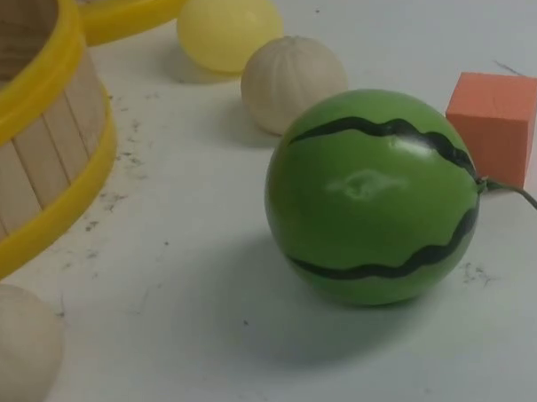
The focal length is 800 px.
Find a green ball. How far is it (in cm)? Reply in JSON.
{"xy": [373, 185], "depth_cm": 24.7}
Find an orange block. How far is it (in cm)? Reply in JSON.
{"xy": [491, 114], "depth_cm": 31.7}
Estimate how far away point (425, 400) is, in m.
0.27
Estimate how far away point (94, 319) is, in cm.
30.3
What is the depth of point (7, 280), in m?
0.32
